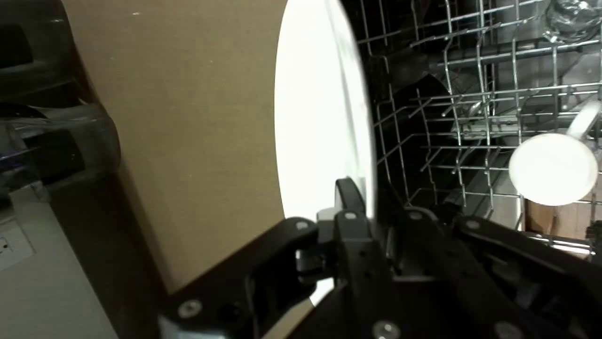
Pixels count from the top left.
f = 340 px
depth at pixel (574, 267): 10 cm
depth reading for pixel (103, 272): 72 cm
pixel (461, 149) z-depth: 56 cm
